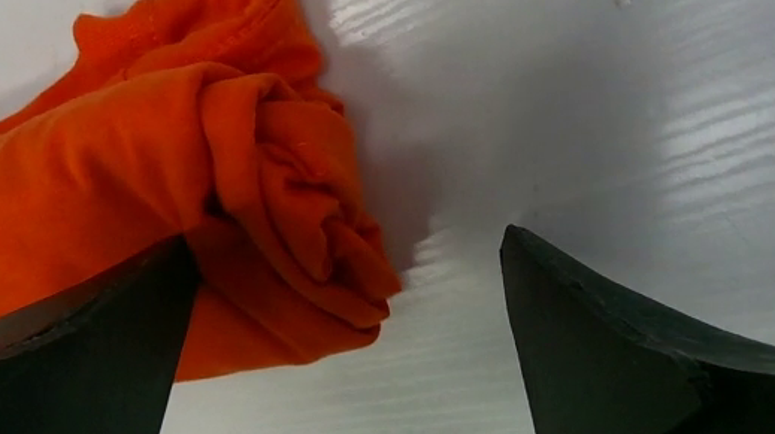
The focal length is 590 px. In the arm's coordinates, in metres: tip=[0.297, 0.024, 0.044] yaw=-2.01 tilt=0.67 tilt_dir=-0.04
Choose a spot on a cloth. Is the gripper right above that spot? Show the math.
Cloth: pixel (191, 126)
Going straight down, the gripper lands at: (348, 244)
Error right in the picture ≈ -0.026 m
Error up in the picture ≈ 0.033 m
Picture right, in the arm's axes = (cos(yaw), sin(yaw)) = (cos(-2.01), sin(-2.01)) = (-0.425, -0.905)
Picture up, in the arm's axes = (-sin(yaw), cos(yaw)) = (0.905, -0.425)
Move = error right · picture right + error up · picture up = -0.026 · (-0.425, -0.905) + 0.033 · (0.905, -0.425) = (0.041, 0.010) m
New position = tip + move = (0.297, 0.024) + (0.041, 0.010) = (0.338, 0.034) m
Length of the move = √(0.041² + 0.010²) = 0.042 m
Lined up (within 0.02 m)? 0.042 ≥ 0.02, so no
